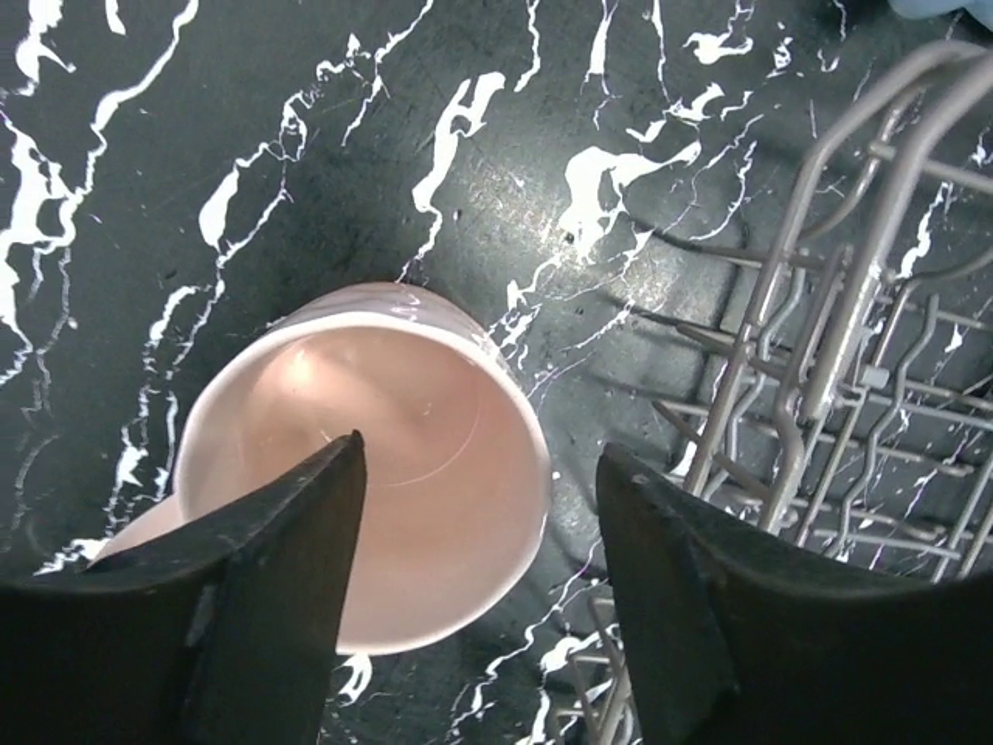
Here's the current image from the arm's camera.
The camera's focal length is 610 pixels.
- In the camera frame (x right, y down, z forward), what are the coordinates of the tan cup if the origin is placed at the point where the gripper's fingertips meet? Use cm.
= (-3.5, -2.5, 7.0)
